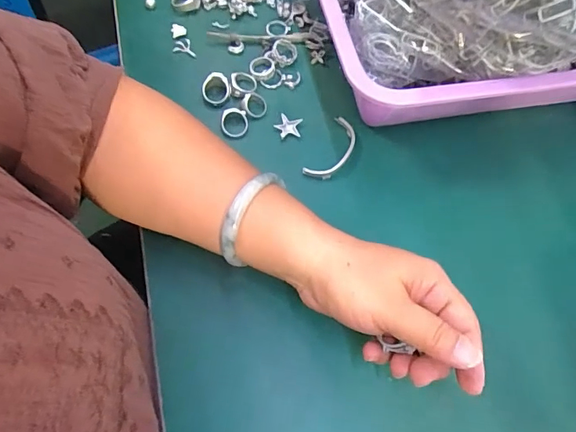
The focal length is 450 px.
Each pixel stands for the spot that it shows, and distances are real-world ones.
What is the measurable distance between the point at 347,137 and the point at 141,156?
18.3 centimetres

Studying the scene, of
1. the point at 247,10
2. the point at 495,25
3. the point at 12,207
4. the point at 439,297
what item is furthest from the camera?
the point at 247,10

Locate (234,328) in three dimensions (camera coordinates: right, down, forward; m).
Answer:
(-0.040, 0.083, 0.332)

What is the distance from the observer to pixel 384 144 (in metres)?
0.39

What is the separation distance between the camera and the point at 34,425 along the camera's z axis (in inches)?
7.75

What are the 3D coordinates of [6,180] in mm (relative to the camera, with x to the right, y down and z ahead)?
(-146, -19, 228)

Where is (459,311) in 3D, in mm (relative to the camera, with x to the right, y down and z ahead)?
(101, 56, 266)

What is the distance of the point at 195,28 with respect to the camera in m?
0.42

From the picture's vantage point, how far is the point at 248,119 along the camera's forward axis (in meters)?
0.39

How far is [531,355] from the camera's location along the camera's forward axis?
13.14 inches

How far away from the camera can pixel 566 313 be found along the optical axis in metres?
0.35

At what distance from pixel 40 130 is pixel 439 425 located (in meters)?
0.32

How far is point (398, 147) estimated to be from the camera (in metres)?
0.39

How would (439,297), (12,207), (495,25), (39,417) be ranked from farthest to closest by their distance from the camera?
(495,25) > (439,297) > (12,207) > (39,417)

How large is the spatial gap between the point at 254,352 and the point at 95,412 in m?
0.13

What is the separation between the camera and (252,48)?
41.7 centimetres

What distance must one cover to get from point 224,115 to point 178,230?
123 millimetres

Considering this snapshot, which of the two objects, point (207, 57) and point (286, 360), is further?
point (207, 57)

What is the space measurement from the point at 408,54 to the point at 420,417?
26.6cm

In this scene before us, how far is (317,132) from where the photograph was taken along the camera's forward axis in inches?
15.47

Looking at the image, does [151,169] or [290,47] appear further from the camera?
[290,47]

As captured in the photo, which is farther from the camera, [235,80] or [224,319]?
[235,80]

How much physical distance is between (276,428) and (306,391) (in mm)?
32
